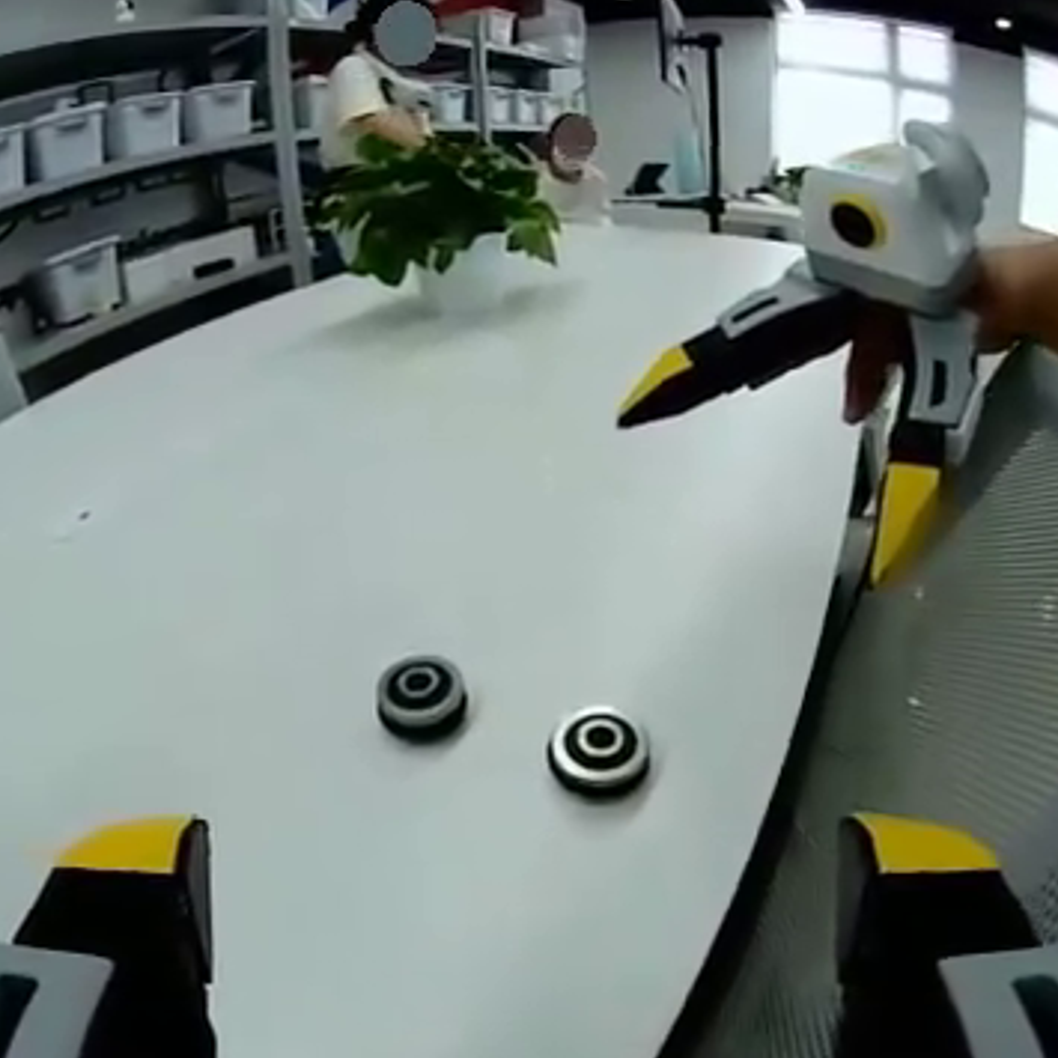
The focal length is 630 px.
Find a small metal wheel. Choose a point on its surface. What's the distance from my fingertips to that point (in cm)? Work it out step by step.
Where the fingertips would meet: at (574, 835), depth ≈ 11.6 cm
Small metal wheel: at (597, 752), depth ≈ 25.3 cm
Forward = object depth - fingertip depth = 25.3 - 11.6 = 13.7 cm
Right of the fingertips ≈ 1.4 cm
Down from the fingertips ≈ 3.0 cm
Total distance = √(forward² + right² + down²) = √(13.7² + 1.4² + 3.0²) = 14.1 cm
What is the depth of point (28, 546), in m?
0.431
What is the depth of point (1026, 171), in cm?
322.6
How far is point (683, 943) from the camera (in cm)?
19.7
